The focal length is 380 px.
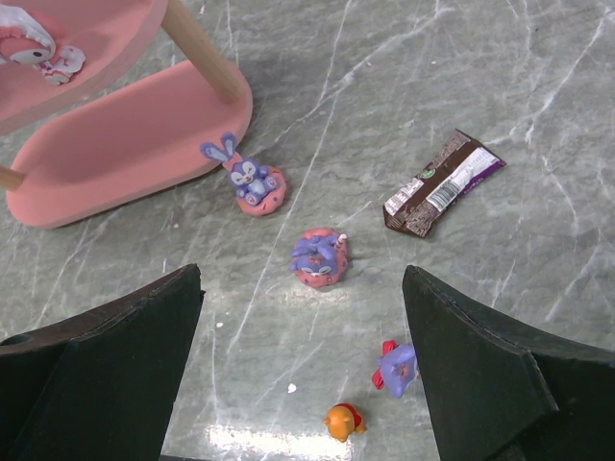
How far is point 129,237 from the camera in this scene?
0.495m

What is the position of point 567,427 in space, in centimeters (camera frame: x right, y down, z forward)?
(3.8, 3.0, 5.6)

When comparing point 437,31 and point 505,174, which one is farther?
point 437,31

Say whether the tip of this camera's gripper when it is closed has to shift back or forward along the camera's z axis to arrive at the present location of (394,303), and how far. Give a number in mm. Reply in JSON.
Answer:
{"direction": "forward", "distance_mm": 222}

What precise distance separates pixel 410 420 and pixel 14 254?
22.98 inches

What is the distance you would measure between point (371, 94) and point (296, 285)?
0.243m

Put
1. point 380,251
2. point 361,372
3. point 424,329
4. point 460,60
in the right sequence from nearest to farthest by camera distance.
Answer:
1. point 424,329
2. point 361,372
3. point 380,251
4. point 460,60

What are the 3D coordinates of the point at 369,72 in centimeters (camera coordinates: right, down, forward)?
(6.7, -19.2, 46.1)

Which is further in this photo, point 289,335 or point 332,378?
point 289,335

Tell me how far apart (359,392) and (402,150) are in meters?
0.255

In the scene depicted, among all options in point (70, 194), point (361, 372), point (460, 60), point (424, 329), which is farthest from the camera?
point (70, 194)

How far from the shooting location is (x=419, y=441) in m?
0.330

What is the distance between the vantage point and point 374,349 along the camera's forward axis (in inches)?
14.33

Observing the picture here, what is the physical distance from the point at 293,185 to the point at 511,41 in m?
0.294

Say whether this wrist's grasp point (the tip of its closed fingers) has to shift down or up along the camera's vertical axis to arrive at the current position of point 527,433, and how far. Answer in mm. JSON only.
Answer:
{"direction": "down", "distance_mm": 17}

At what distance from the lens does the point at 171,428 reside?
401 millimetres

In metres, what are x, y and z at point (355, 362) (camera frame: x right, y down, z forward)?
(0.039, 0.130, 0.366)

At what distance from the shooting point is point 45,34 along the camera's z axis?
0.274m

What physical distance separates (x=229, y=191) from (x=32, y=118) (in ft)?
0.677

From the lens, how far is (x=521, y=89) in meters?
0.399

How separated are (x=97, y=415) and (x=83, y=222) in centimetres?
53.1

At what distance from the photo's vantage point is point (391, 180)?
411 millimetres

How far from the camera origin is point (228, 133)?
40.4cm

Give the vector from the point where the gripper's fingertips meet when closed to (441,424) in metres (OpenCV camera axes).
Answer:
(0.040, 0.036, -0.045)

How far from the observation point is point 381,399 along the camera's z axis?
349 mm

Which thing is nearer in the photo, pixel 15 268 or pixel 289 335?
pixel 289 335

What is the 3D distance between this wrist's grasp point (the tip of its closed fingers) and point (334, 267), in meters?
0.222
